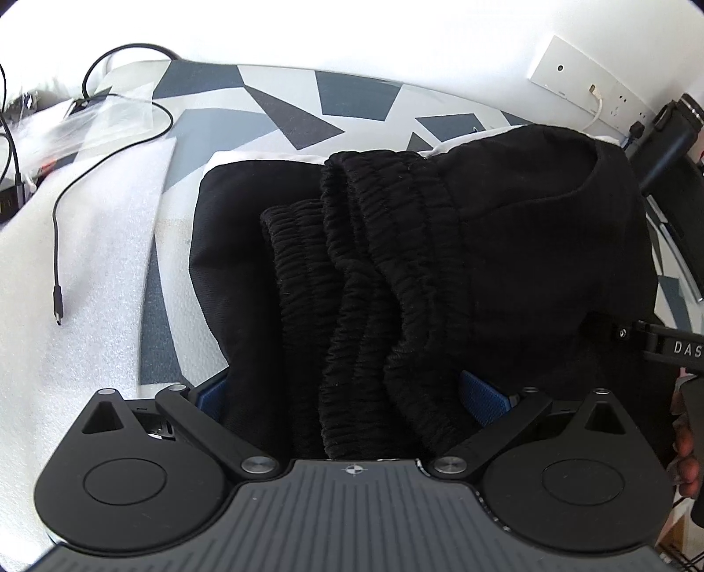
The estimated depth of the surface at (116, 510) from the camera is 3.7 cm.
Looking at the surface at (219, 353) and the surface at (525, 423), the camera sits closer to the surface at (525, 423).
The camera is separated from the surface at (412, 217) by 12.7 cm.
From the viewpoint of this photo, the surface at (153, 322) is 14.9 cm away.
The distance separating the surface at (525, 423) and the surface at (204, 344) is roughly 14.1 cm.
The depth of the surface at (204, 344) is 14.9 cm.
